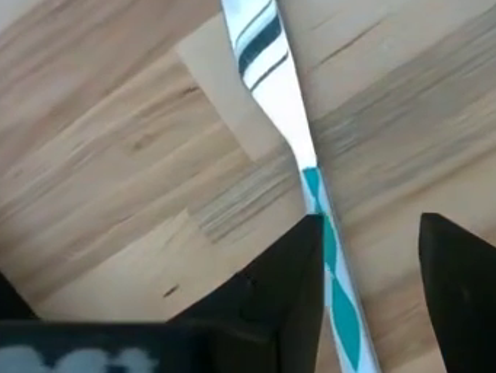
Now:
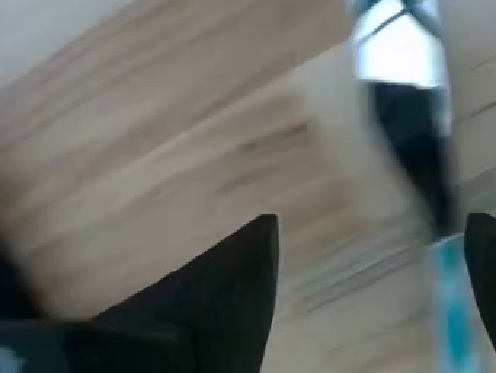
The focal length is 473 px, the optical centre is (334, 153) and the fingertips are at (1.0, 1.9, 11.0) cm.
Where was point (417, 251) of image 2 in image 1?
[294, 178]
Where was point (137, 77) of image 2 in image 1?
[51, 65]
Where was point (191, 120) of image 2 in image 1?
[102, 93]
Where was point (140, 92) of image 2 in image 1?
[56, 76]
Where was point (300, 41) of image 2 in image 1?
[181, 19]
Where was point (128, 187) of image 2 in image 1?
[57, 155]
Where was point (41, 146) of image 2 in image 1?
out of view
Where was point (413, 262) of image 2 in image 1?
[292, 189]
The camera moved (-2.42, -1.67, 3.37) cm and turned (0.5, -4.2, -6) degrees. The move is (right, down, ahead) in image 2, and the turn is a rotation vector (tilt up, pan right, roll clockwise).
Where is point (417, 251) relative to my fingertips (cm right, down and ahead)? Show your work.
Same point in image 1: (294, 178)
Lens distortion: small
Corrected for the turn = (294, 178) rotated by (-0.5, 4.2, 6) degrees = (326, 180)
Parallax in x = 326 - 417 = -91 px
Pixels from centre = 326 - 334 = -8 px
Depth = (focal length × move right - pixels from centre × move ahead) / parallax = (473 × (-2.42) - (-8) × 3.37) / (-91) = (-1144.66 - (-26.96)) / (-91) = -1117.7 / (-91) = 12.3 cm
Right of the camera = (x - centre x) × depth / focal length = (417 - 334) × 12.3 / 473 = 2.2 cm
Down from the camera = (y - centre y) × depth / focal length = (251 - 153) × 12.3 / 473 = 2.5 cm
From the fingertips = (right, down, depth) - fingertips = (2.2, 2.5, 12.3) - (1.0, 1.9, 11.0) = (1.2, 0.6, 1.3) cm
If I closed now, would that point be between the fingertips? maybe
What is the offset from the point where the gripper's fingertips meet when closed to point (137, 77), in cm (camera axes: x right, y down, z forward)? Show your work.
Same point in image 1: (51, 65)
Lens distortion: small
Corrected for the turn = (51, 65) rotated by (-0.5, 4.2, 6) degrees = (106, 46)
Parallax in x = 106 - 137 = -31 px
Pixels from centre = 106 - 334 = -228 px
Depth = (focal length × move right - pixels from centre × move ahead) / parallax = (473 × (-2.42) - (-228) × 3.37) / (-31) = (-1144.66 - (-768.36)) / (-31) = -376.3 / (-31) = 12.1 cm
Right of the camera = (x - centre x) × depth / focal length = (137 - 334) × 12.1 / 473 = -5.0 cm
Down from the camera = (y - centre y) × depth / focal length = (77 - 153) × 12.1 / 473 = -1.9 cm
From the fingertips = (right, down, depth) - fingertips = (-5.0, -1.9, 12.1) - (1.0, 1.9, 11.0) = (-6.0, -3.8, 1.1) cm
If I closed now, would that point be between the fingertips? no
